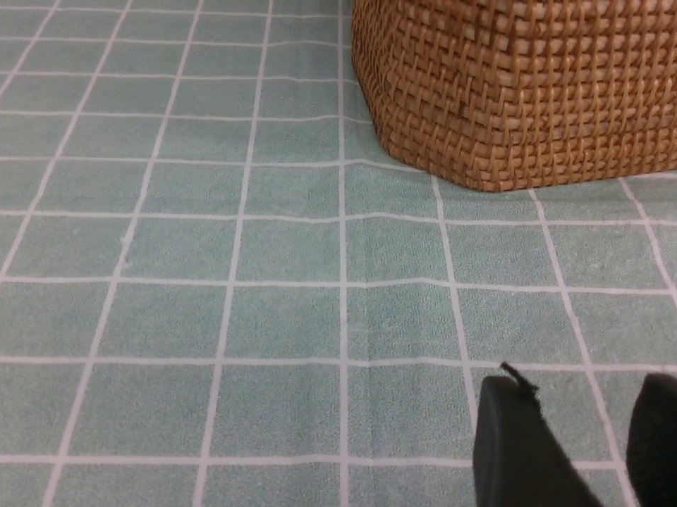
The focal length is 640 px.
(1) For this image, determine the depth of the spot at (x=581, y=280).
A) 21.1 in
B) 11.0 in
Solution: B)
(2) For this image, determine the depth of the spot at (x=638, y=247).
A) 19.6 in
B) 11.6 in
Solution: B)
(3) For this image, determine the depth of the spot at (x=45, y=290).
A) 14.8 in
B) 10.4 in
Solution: B)
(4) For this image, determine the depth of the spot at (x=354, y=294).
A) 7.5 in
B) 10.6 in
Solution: B)
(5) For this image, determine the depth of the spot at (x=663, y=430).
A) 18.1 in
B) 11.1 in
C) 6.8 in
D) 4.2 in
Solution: D)
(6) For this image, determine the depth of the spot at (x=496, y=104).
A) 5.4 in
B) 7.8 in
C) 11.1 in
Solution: C)
